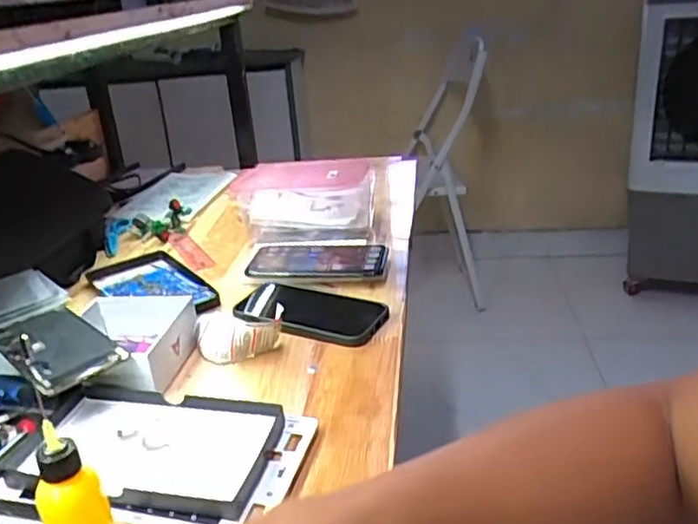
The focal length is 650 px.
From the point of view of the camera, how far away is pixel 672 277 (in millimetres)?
1717

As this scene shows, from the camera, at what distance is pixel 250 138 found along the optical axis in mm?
1061

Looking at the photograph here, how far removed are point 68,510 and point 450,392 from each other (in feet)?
4.785

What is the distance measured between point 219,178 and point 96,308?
1.542 ft

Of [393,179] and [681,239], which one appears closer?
[393,179]

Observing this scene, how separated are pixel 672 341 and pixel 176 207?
1456 millimetres

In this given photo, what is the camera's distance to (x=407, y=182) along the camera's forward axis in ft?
3.634

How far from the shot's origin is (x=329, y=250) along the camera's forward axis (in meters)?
0.718

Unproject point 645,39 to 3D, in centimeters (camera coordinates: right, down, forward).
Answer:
(71.4, -53.7, 161.0)

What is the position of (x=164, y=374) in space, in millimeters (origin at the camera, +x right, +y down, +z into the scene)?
(-157, 95, 544)

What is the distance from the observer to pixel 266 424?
0.481 metres

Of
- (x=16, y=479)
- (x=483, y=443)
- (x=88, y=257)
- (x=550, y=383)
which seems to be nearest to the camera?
(x=483, y=443)

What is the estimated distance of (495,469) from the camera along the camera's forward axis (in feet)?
1.046

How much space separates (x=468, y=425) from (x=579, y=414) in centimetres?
137.3

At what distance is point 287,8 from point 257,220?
646mm

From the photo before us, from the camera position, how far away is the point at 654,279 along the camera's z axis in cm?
175.3

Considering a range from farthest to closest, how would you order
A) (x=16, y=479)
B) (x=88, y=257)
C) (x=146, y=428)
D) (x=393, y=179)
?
1. (x=393, y=179)
2. (x=88, y=257)
3. (x=146, y=428)
4. (x=16, y=479)

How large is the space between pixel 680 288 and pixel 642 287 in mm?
94

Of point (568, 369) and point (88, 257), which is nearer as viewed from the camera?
point (88, 257)

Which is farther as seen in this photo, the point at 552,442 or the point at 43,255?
the point at 43,255

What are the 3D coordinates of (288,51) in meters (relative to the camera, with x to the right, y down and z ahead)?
(-0.143, -0.493, 1.520)

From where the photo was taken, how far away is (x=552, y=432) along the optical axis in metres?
0.337

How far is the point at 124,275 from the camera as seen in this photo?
0.753m
